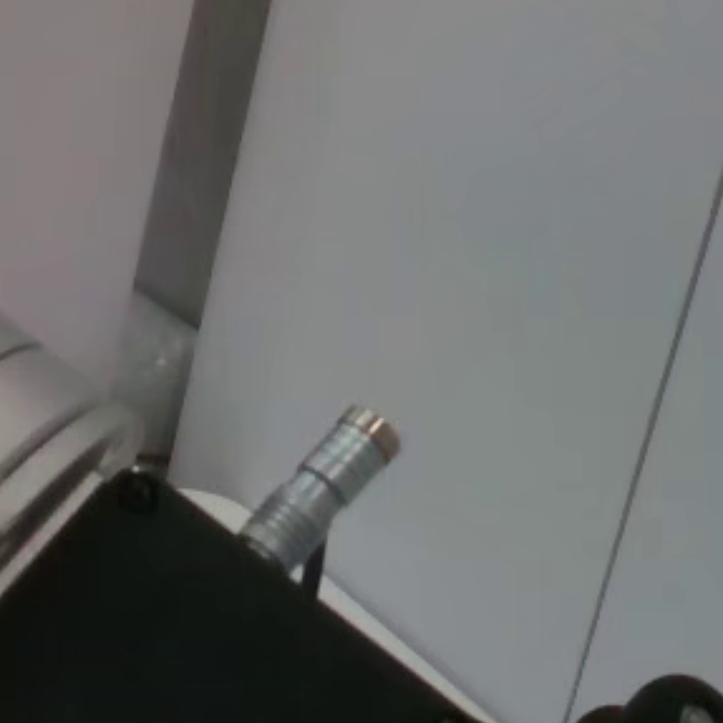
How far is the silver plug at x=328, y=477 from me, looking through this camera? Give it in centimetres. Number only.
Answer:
18.0
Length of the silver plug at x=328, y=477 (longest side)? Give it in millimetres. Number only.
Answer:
22
